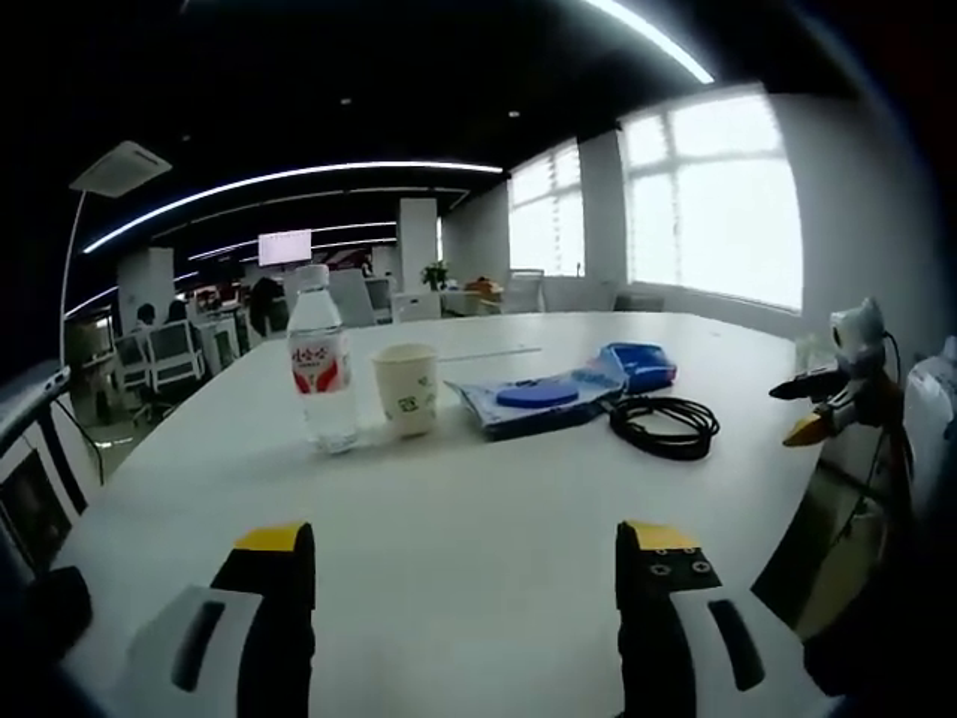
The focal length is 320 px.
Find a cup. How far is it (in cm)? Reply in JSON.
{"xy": [404, 365], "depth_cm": 28.5}
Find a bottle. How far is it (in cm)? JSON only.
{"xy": [317, 337], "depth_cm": 24.7}
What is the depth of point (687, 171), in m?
1.664
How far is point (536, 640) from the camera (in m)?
0.113
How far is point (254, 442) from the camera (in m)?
0.302
